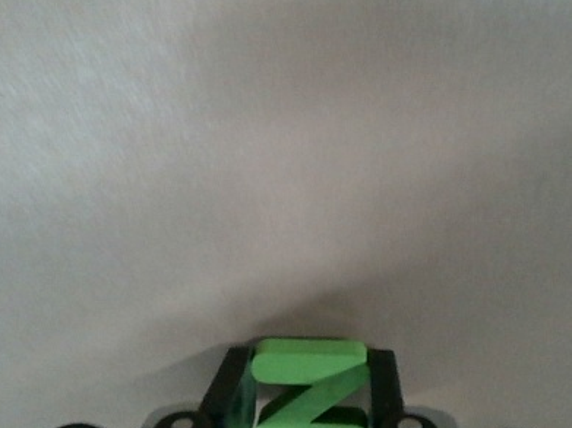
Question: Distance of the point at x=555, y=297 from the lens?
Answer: 155 mm

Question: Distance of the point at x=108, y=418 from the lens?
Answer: 168 mm

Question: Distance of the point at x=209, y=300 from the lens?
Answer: 158 mm

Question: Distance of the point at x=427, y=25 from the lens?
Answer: 137 mm

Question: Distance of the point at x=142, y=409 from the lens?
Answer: 168 mm

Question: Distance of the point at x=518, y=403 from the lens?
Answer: 164 mm

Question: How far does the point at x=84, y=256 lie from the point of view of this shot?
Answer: 156 mm

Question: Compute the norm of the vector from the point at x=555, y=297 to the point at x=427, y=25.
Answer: 84 mm

